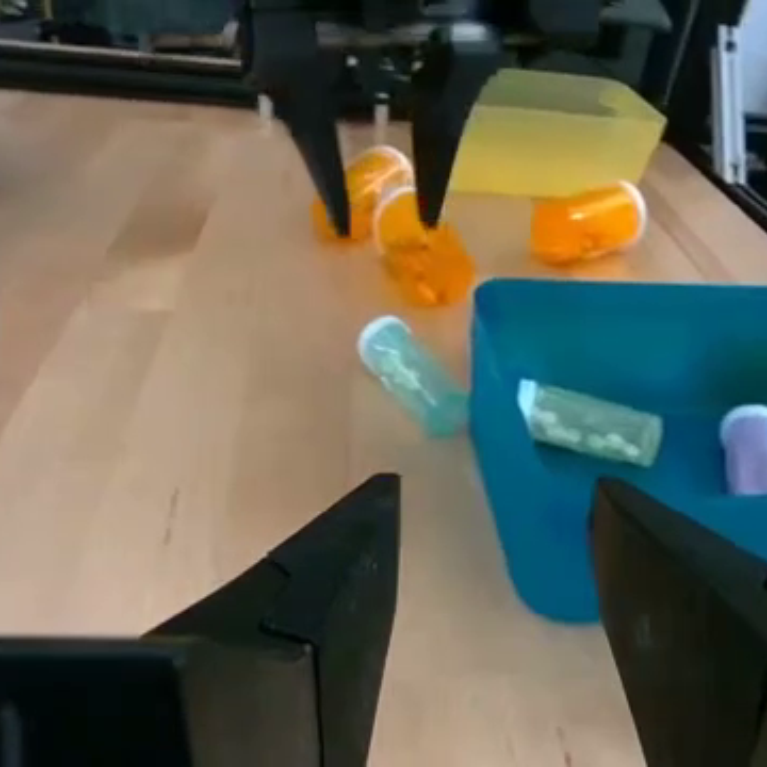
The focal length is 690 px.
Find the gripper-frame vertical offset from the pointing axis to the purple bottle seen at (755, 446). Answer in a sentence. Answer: The gripper should go 6.3 cm down.
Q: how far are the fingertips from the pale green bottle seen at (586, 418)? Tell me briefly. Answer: About 19.5 cm straight-line.
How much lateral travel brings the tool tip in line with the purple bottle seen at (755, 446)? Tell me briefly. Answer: About 12.2 cm right.
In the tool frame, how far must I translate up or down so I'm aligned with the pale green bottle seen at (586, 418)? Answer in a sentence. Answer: It's 5.7 cm down.
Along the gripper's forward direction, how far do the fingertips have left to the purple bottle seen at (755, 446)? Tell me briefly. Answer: Looks like 16.4 cm.
